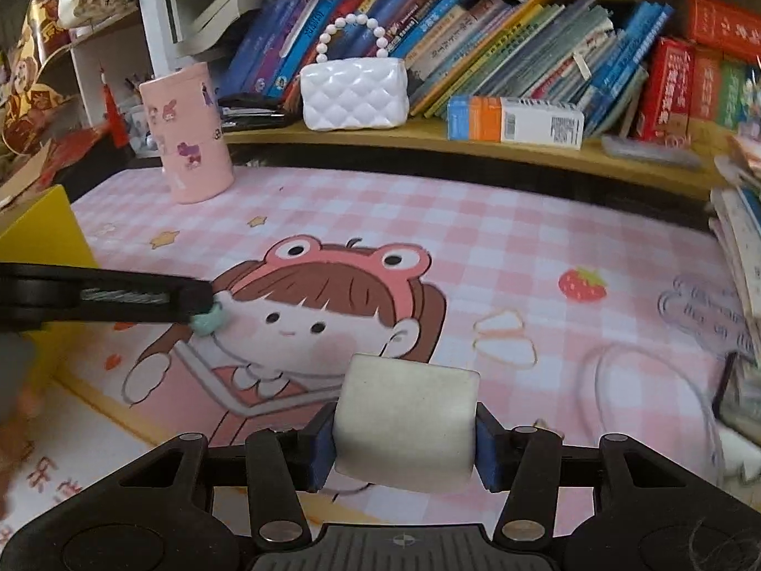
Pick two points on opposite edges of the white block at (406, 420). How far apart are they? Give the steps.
Real size ≈ 4.1 cm
Edge pixels: (396, 488), (416, 362)
Size in pixels = sqrt((416 - 396)^2 + (488 - 362)^2) = 128 px
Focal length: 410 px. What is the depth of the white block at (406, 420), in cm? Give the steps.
Distance = focal length * real size / size in pixels = 410 * 4.1 / 128 = 13.1 cm
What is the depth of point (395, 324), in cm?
26.9
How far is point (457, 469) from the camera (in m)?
0.117
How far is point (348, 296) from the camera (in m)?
0.294
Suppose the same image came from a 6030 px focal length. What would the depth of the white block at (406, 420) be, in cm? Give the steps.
Distance = focal length * real size / size in pixels = 6030 * 4.1 / 128 = 193.1 cm
